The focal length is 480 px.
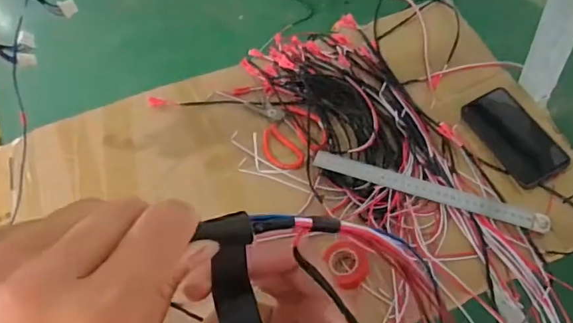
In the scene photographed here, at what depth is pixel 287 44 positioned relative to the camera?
2.698 feet

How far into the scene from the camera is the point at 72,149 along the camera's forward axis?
77.1 centimetres

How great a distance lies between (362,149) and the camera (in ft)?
2.285

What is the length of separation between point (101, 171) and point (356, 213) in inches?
14.98

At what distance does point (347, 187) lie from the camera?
2.197ft

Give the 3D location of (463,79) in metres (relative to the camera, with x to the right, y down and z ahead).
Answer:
(0.276, -0.128, 0.729)

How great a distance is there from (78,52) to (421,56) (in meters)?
1.746

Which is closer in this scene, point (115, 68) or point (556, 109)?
point (556, 109)

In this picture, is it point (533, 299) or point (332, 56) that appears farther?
point (332, 56)

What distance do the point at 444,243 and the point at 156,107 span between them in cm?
48.2

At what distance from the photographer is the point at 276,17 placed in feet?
5.800

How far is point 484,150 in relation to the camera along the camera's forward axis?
0.664m

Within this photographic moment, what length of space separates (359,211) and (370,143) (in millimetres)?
109

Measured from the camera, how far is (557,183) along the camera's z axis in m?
0.610

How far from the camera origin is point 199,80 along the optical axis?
32.14 inches

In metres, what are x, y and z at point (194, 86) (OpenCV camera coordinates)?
(-0.146, -0.121, 0.811)

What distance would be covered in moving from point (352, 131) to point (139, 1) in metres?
1.608

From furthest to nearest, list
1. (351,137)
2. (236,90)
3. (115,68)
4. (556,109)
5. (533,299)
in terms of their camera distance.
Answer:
(115,68), (556,109), (236,90), (351,137), (533,299)

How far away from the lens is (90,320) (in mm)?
170

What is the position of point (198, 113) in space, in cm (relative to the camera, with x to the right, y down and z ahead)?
(-13.2, -7.2, 76.5)

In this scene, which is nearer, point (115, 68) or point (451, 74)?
point (451, 74)

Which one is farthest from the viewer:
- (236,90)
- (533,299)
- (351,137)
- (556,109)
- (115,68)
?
(115,68)

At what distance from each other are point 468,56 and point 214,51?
1322 millimetres
